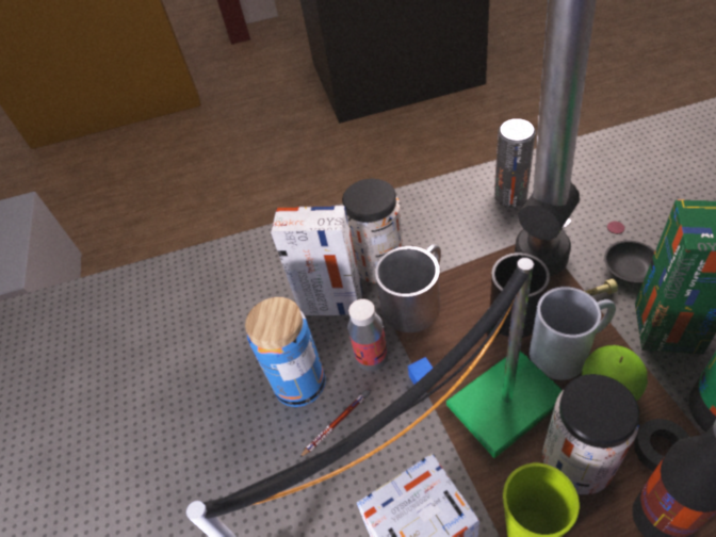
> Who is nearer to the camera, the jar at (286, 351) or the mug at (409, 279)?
The jar
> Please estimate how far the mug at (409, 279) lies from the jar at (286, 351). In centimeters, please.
Around 25.3 centimeters
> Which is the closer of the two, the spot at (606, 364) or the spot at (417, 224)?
The spot at (606, 364)
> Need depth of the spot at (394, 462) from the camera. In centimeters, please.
Around 69.5 centimeters
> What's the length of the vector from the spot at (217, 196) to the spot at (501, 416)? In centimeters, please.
Around 191.4 centimeters
